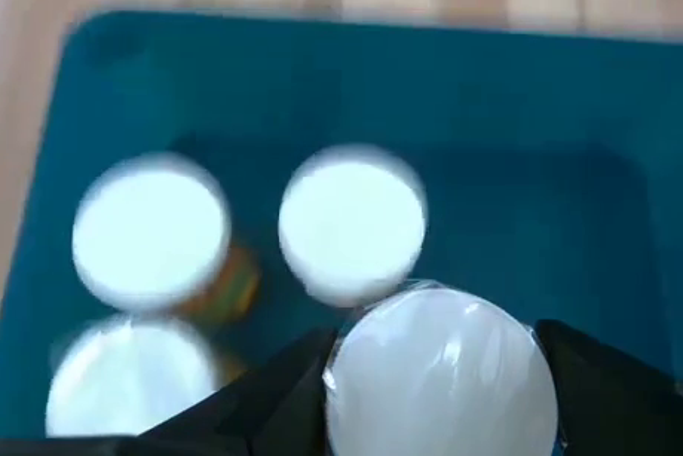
Along the hand's up/down axis, how far is the white cap at (153, 219) from the gripper's pointing line (cm)? Roughly is fine. Say it as you would aloud.

Up: two centimetres

Is the dark teal bin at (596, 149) left or right of the gripper, and by how much (cm)? Roughly is fine. Say it as you would aloud.

Right: nine centimetres

how much left or right till im lined up with the white cap at (153, 219)
In cm, please. Roughly is fine. Say it as you would aloud.

Left: eight centimetres

